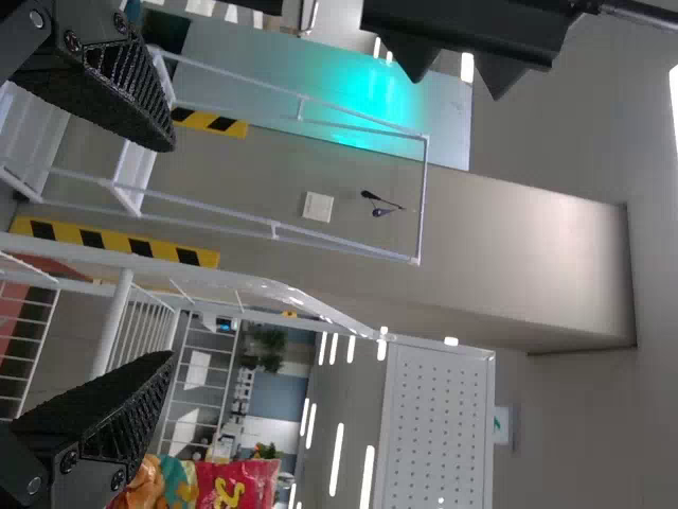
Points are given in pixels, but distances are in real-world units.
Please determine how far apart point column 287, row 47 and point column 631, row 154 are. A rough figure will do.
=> About 1.9 metres
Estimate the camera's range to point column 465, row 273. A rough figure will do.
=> About 1.8 metres
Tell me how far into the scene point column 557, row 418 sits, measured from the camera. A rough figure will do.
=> About 2.3 metres
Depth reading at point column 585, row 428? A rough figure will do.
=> About 2.1 metres
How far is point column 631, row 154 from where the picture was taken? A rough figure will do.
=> About 2.2 metres
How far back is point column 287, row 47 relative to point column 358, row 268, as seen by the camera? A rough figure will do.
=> About 0.3 metres
